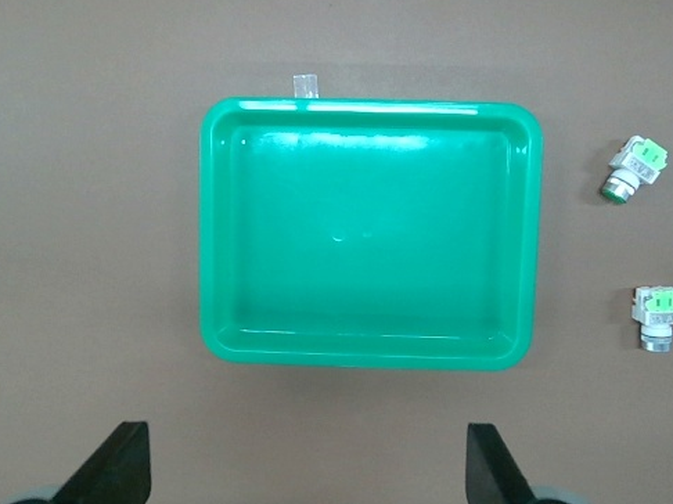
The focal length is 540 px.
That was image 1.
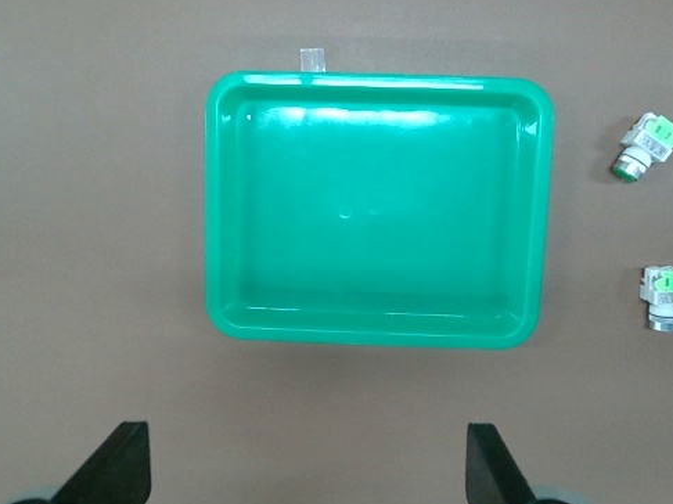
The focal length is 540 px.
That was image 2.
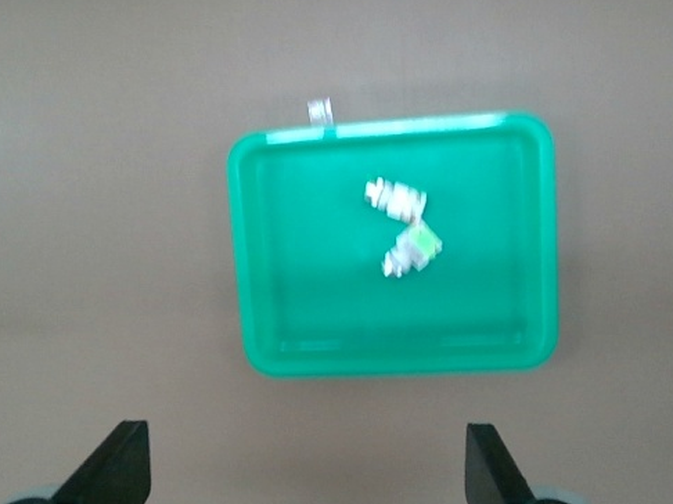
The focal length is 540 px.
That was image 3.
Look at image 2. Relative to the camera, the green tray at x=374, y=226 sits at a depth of 552 mm.
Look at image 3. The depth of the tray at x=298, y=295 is 600 mm.
